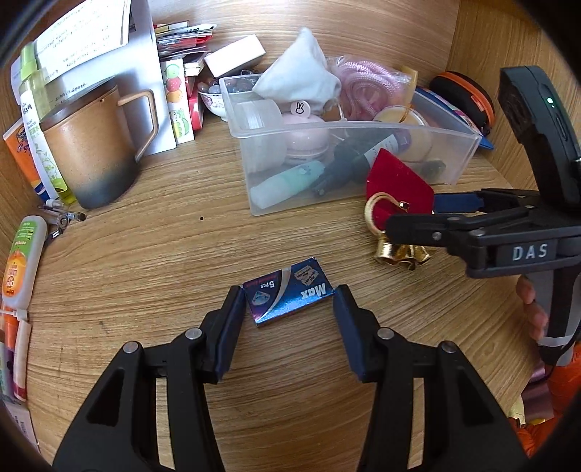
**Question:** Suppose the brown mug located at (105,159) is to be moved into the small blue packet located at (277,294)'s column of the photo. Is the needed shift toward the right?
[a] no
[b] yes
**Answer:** b

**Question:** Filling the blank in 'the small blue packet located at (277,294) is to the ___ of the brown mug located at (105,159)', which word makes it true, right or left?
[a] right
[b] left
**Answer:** a

